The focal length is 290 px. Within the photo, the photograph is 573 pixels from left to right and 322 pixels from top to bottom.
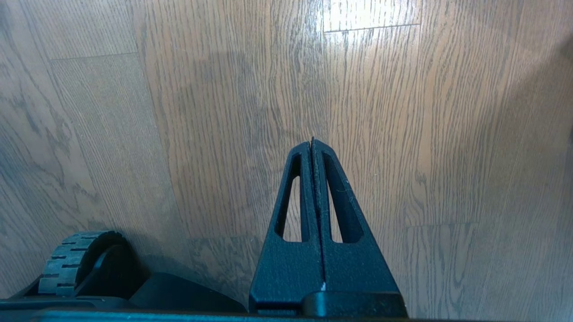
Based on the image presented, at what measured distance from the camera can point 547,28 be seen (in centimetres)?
37.4

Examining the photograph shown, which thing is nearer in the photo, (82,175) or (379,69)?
(379,69)

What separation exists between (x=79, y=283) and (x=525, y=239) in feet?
2.29

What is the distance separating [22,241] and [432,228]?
715mm

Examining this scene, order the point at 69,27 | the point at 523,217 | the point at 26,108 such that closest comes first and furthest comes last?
1. the point at 69,27
2. the point at 26,108
3. the point at 523,217

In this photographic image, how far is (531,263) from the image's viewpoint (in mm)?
497

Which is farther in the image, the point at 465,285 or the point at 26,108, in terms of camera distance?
the point at 465,285

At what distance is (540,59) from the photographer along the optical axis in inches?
15.18

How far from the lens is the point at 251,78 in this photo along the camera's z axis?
39.7 cm

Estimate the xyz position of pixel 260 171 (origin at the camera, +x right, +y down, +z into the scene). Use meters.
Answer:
(-0.036, 0.018, 0.446)

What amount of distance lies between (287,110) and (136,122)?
0.728 ft

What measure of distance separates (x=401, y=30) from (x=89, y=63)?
425 millimetres

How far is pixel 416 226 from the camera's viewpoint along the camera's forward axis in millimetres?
477

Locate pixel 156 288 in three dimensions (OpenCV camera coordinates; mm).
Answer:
(-201, 203, 450)

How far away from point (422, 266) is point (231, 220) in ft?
1.14

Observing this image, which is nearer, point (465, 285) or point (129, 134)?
point (129, 134)

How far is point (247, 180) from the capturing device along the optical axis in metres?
0.45

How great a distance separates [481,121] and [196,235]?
19.09 inches

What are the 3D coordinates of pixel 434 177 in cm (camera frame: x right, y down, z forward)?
(23.7, 2.8, 44.7)

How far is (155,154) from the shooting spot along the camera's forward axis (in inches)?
17.31

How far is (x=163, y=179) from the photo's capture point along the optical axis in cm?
45.5

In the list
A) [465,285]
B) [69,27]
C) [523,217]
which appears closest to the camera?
[69,27]

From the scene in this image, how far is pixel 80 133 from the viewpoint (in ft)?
1.41
